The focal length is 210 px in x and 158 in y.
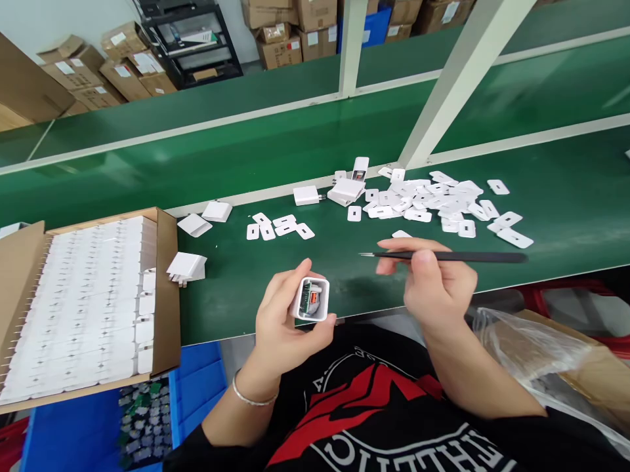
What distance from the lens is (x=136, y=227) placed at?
398 mm

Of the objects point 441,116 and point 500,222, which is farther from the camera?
point 500,222

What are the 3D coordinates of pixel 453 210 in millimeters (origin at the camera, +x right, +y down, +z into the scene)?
(261, -64, 428)

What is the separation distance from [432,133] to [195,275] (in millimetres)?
549

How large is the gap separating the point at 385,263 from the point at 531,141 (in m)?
0.587

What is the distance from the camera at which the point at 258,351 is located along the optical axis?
0.698ft

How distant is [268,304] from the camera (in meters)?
0.206

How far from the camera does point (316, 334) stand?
196 millimetres

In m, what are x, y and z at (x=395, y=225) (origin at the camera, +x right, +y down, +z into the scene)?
(0.156, -0.027, 0.432)

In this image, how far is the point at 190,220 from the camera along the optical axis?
16.90 inches

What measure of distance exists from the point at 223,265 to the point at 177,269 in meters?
0.084

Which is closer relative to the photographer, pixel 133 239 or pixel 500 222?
pixel 133 239

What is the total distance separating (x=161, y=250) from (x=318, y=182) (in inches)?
14.93

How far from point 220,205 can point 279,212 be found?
0.134 m

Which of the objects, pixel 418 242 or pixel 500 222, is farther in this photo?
pixel 500 222

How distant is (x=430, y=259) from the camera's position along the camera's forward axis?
190 millimetres

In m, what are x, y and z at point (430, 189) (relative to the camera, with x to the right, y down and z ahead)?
(0.238, -0.128, 0.463)

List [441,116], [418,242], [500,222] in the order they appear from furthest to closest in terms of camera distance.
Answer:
[500,222] → [441,116] → [418,242]

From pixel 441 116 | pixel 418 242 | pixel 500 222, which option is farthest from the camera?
pixel 500 222

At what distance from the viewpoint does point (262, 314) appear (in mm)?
205

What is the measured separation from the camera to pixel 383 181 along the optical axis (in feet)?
1.594

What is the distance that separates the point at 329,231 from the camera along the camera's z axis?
43.1 centimetres

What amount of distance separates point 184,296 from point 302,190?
372 millimetres
